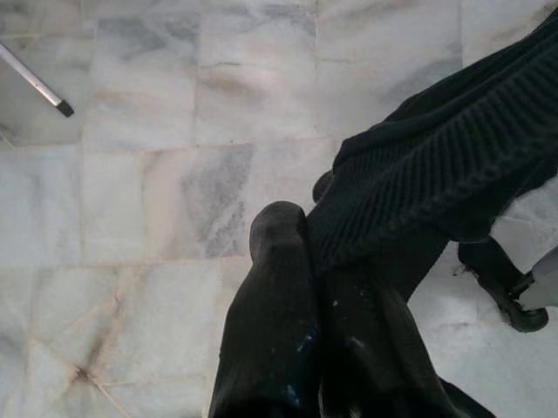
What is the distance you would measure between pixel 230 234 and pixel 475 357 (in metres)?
0.510

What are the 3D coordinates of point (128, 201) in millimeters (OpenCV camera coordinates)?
(-323, -16, 741)

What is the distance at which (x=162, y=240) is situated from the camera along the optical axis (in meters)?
0.714

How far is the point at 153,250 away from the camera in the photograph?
0.711 m

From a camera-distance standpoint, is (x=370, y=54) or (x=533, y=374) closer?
(x=533, y=374)

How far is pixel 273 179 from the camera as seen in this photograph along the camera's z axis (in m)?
0.727

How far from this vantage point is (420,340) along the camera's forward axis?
6.1 cm

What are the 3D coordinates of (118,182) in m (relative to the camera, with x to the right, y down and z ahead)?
(-0.351, -0.057, 0.754)

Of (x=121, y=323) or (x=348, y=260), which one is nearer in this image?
(x=348, y=260)

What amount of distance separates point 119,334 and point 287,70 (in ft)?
2.108

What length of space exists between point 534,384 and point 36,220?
1.020 metres

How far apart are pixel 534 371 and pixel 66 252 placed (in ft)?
3.015

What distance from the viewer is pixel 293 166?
0.727m

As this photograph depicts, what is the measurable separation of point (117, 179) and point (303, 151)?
1.319 feet

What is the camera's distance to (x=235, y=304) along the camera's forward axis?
0.064m

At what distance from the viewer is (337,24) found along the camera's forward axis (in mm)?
777

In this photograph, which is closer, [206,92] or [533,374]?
[533,374]

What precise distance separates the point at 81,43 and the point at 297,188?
64.1 centimetres

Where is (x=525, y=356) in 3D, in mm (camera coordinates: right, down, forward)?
(431, 262, 629)

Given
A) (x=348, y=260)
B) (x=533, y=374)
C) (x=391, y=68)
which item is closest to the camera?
(x=348, y=260)

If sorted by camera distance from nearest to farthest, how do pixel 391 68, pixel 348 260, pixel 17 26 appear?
pixel 348 260 → pixel 391 68 → pixel 17 26

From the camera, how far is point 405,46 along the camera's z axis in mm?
755

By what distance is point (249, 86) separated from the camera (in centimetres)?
76.9
